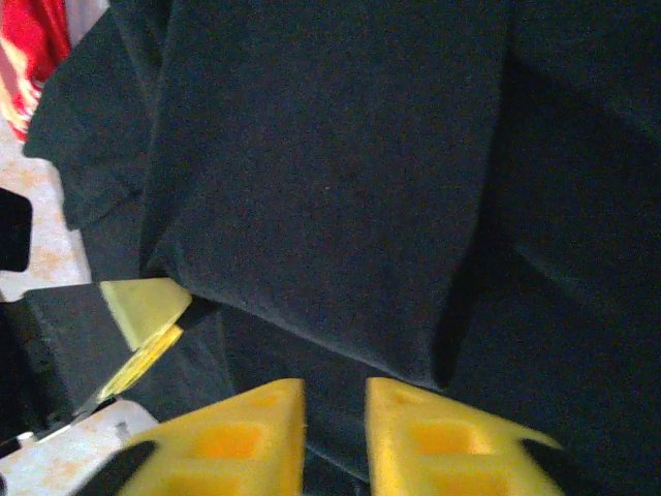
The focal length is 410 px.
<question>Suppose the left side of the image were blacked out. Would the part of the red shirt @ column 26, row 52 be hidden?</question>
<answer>yes</answer>
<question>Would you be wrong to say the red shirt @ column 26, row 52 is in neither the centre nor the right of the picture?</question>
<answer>no</answer>
